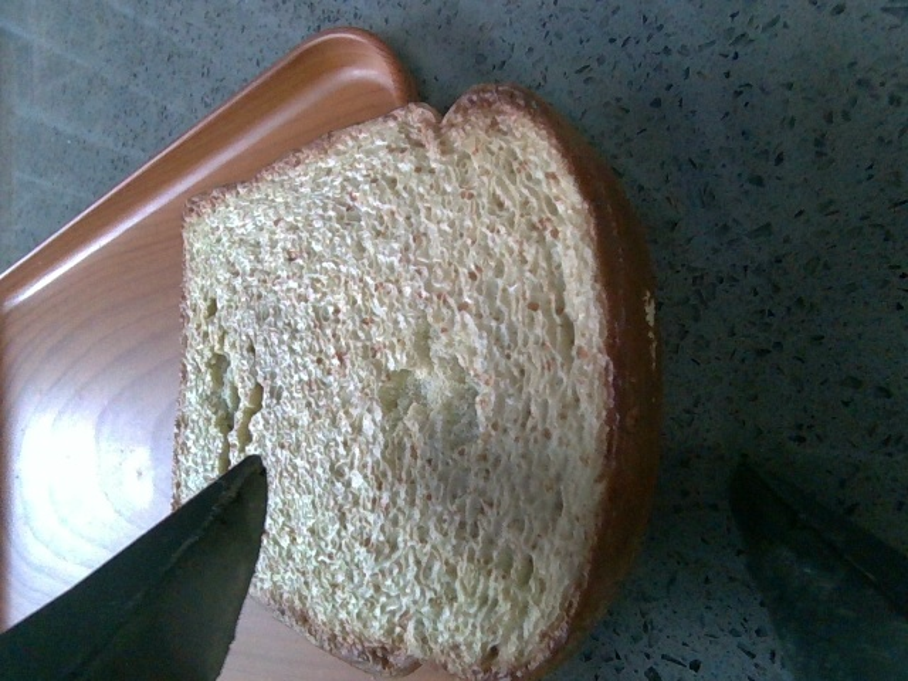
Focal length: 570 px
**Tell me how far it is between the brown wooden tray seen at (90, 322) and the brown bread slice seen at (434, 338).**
0.204 m.

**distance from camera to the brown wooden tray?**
0.238 m.

